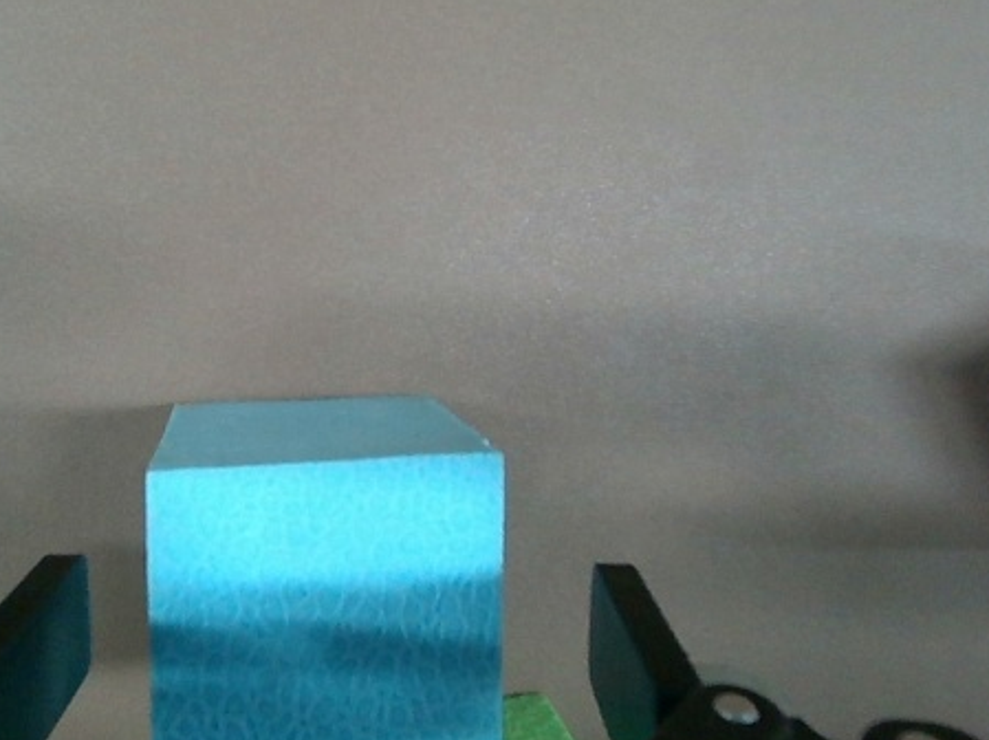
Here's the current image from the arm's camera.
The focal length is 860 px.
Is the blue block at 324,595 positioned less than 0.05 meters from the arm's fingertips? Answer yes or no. yes
